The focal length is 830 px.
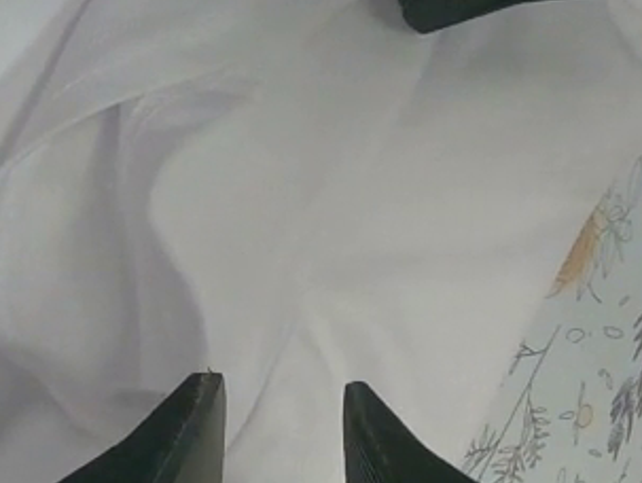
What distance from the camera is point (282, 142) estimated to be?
0.22m

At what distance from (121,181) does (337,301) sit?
7.5cm

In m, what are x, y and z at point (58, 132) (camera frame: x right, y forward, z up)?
(-0.059, 0.186, 0.024)

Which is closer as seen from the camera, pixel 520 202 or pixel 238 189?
pixel 238 189

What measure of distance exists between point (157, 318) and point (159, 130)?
0.05 m

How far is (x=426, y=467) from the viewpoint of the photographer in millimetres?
100

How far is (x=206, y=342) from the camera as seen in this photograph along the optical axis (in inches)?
8.39

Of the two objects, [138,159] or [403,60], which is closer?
[138,159]

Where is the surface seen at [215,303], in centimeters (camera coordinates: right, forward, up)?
(-2.7, 21.4, -1.6)

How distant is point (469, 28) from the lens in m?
0.27

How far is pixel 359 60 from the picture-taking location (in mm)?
239

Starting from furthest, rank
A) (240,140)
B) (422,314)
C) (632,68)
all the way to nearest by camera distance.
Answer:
(632,68) > (422,314) > (240,140)

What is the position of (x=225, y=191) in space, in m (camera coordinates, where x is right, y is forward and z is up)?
(-0.025, 0.214, 0.013)

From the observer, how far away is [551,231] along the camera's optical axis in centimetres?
29.8

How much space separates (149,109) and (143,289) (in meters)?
0.04

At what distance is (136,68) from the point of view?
19.6 centimetres

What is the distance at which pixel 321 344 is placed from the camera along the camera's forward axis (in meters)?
0.24

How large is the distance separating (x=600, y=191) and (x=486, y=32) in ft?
0.27

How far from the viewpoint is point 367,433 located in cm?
11.3

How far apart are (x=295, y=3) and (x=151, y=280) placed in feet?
0.27

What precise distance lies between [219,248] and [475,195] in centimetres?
9.8

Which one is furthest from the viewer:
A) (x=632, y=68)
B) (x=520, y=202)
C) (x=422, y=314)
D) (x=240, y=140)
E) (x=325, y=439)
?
(x=632, y=68)

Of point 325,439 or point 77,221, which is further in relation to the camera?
point 325,439
